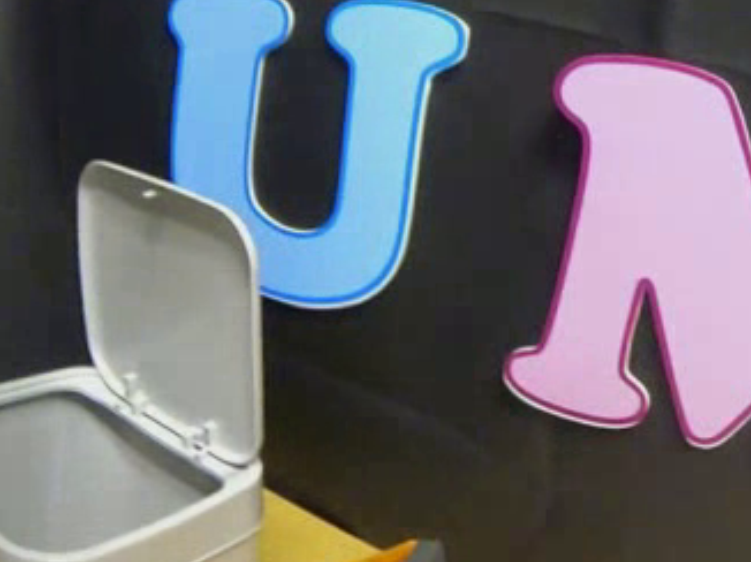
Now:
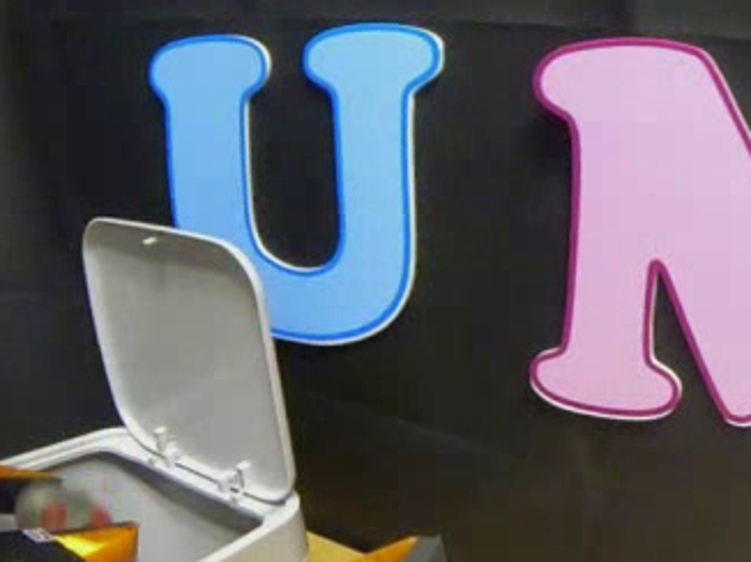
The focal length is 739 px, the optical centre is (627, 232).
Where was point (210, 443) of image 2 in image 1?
[180, 396]
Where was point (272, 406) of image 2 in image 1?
[250, 371]
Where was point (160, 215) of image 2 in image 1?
[158, 158]
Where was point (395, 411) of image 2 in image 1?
[365, 384]
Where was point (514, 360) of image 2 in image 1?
[490, 352]
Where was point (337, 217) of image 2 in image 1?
[336, 185]
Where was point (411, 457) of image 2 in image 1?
[375, 431]
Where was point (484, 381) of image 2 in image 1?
[457, 367]
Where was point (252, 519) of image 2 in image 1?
[213, 479]
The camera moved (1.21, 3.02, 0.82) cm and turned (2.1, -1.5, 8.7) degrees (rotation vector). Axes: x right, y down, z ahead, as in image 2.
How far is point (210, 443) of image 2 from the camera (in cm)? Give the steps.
Match in image 1: (180, 396)
Lens distortion: too large to triangulate
Depth by eye ~ 42.9 cm
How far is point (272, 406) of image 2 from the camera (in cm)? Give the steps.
Match in image 1: (250, 371)
Lens distortion: too large to triangulate
Depth by eye ~ 39.5 cm
